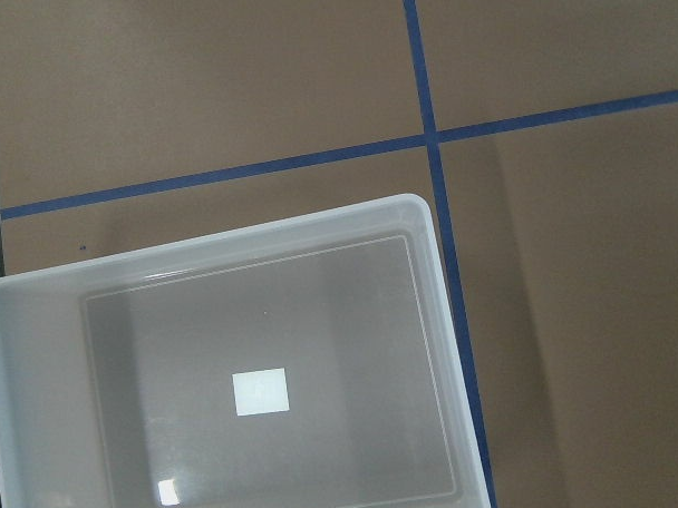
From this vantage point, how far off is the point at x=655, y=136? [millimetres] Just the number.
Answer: 411
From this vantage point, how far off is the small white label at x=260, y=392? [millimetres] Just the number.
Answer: 437
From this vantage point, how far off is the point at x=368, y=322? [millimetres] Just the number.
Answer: 429
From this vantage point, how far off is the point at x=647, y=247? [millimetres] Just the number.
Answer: 407
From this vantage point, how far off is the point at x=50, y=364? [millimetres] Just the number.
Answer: 458
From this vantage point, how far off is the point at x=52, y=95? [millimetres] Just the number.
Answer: 474
